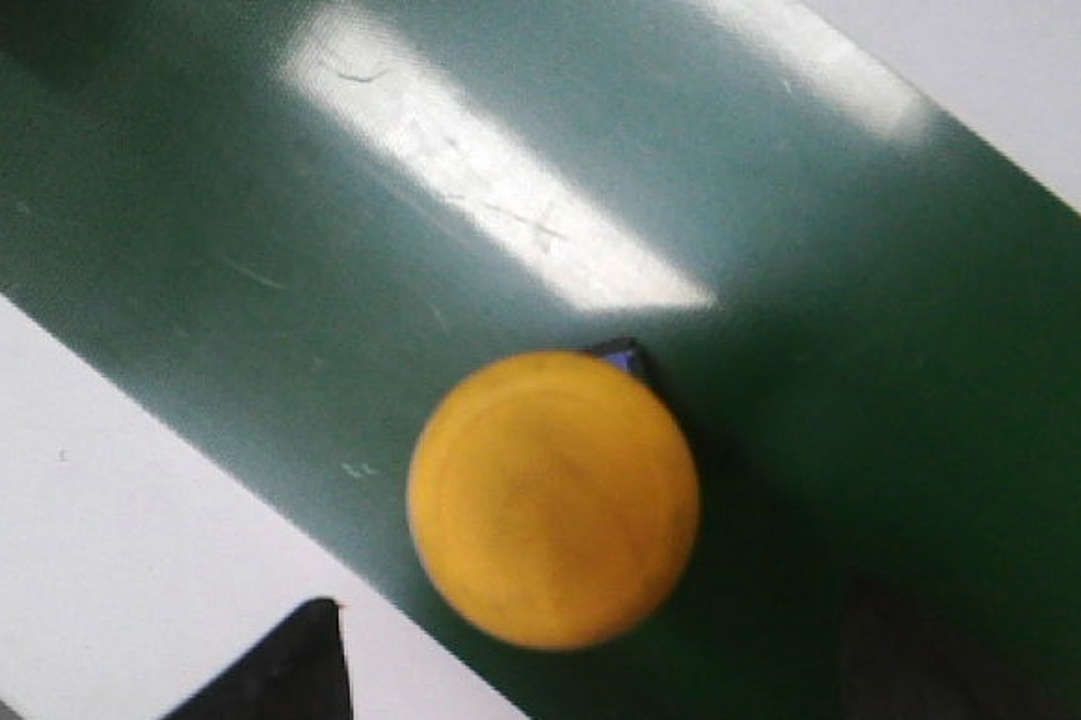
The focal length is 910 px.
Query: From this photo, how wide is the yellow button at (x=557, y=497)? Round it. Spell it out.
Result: four centimetres
